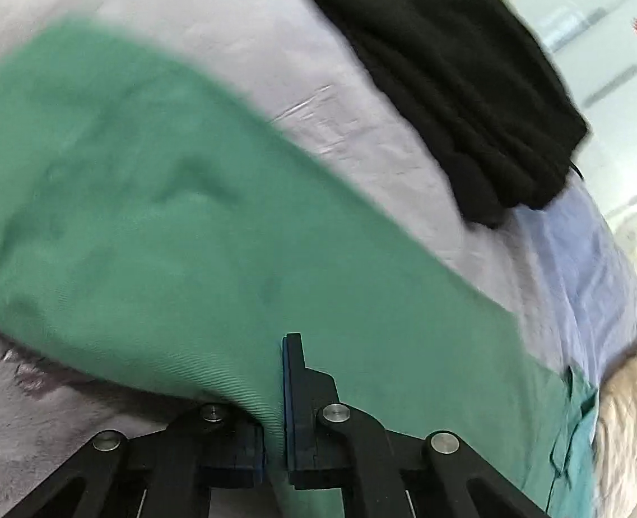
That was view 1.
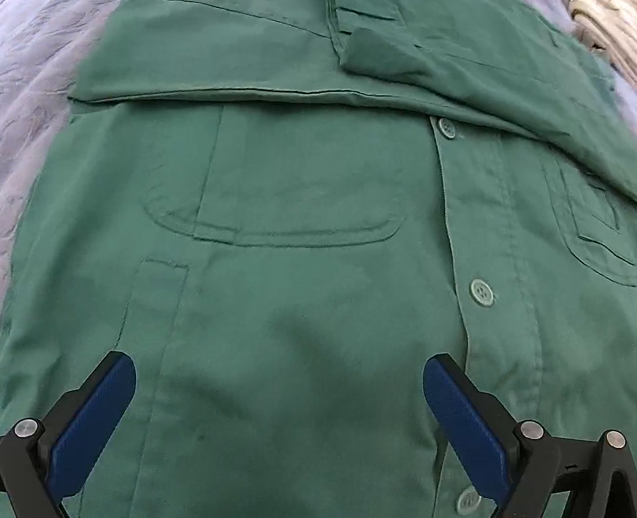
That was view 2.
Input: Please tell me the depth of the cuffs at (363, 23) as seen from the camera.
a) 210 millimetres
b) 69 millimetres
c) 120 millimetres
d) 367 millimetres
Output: a
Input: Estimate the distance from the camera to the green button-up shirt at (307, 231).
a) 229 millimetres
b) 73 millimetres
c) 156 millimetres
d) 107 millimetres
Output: c
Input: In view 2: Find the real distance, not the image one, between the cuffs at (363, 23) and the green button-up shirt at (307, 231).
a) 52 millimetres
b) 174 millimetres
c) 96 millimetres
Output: b
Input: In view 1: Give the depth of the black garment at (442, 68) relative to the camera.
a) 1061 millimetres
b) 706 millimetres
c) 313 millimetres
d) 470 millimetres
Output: c
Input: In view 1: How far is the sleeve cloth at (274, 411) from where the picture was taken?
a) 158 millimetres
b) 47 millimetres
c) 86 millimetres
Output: c
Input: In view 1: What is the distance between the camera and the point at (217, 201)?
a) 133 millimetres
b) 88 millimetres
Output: a
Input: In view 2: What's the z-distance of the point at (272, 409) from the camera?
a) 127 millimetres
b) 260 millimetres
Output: a
